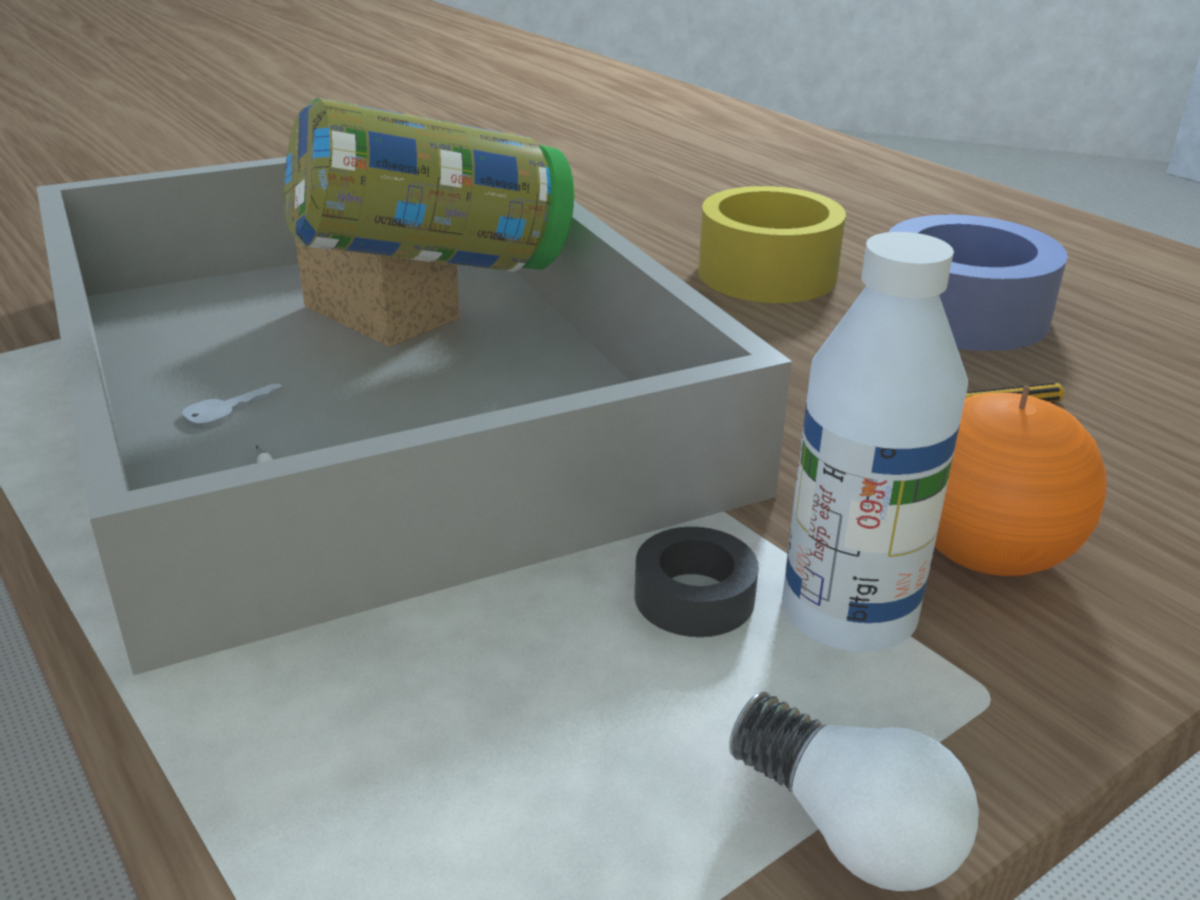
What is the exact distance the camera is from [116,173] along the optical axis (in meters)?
0.964

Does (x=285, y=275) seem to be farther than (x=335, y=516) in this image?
Yes

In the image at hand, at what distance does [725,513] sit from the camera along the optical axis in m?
0.538

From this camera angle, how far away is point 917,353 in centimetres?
39.4

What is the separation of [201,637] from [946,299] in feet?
1.545

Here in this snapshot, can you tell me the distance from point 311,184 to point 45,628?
250 mm

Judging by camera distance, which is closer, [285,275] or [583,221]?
[583,221]

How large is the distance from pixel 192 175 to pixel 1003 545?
0.555 m

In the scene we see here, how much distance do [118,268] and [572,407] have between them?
0.418m

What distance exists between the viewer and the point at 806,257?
0.736 meters

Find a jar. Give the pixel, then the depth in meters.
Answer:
(424, 189), 0.589 meters

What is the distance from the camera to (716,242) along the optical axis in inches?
29.54

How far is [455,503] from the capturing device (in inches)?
18.37

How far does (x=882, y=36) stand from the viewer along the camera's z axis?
11.500ft

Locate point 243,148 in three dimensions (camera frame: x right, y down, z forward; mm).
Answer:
(-329, -278, 1030)

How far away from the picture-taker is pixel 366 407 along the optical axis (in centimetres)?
61.6

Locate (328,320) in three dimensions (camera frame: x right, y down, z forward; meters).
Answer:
(-0.173, -0.082, 0.710)

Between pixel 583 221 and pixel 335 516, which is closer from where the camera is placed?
pixel 335 516
